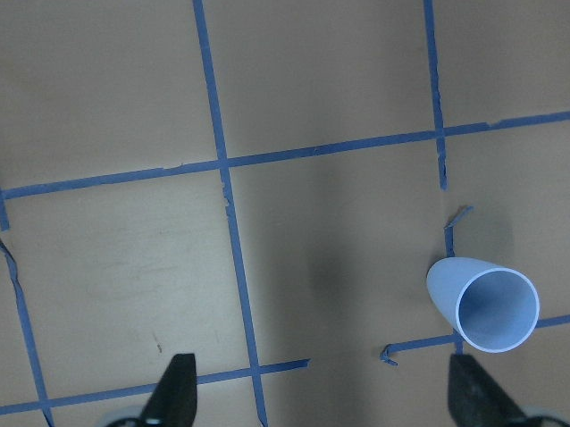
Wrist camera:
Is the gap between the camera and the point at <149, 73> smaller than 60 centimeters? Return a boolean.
true
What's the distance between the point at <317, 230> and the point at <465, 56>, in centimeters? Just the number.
26
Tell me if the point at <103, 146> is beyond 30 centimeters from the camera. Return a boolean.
true
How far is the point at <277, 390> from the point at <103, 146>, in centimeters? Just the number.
36
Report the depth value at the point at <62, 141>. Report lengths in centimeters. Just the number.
46
